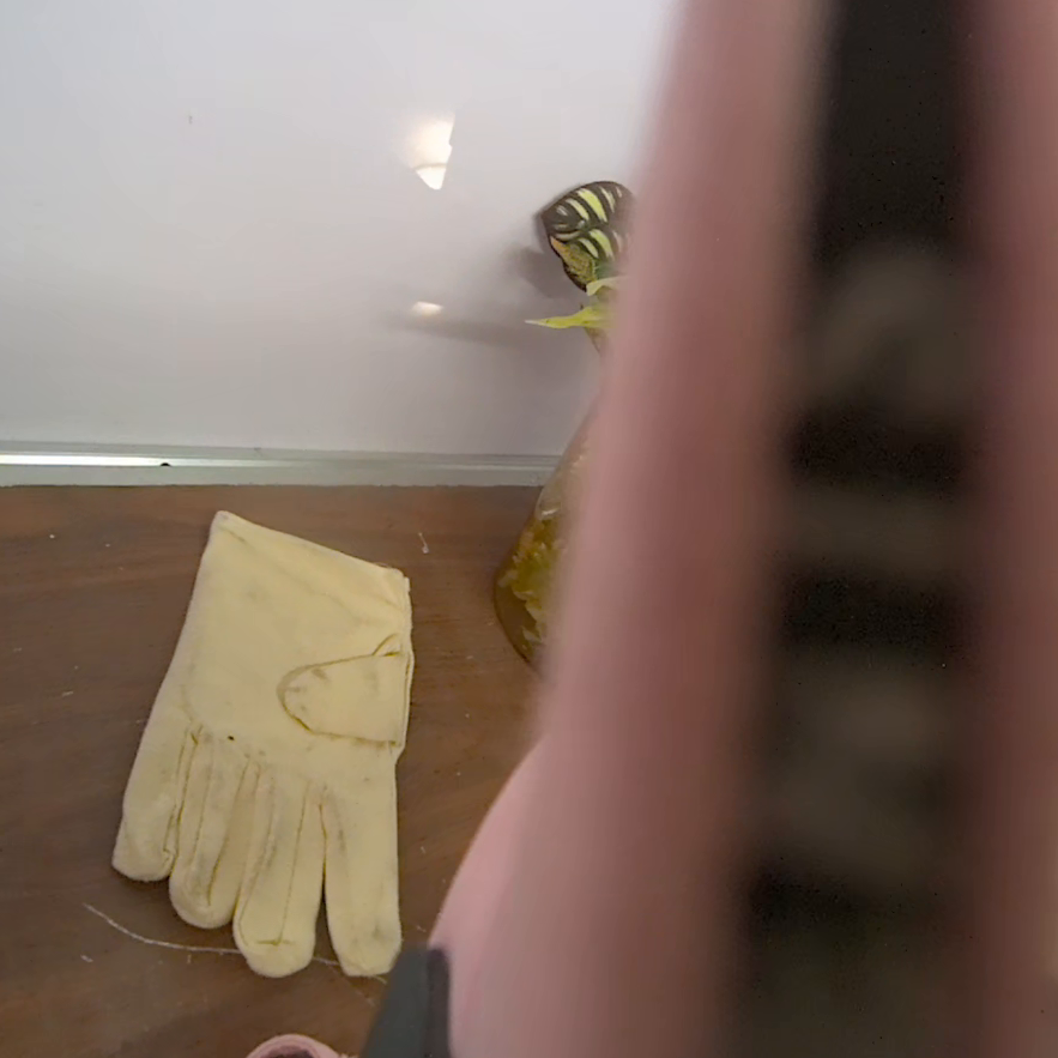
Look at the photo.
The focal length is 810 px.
Is the cream glove small enough across to fit a 6 centimeters opening? Return a boolean. Answer: false
What distance separates the cream glove from the camera, in cm? Number only. Answer: 41.3
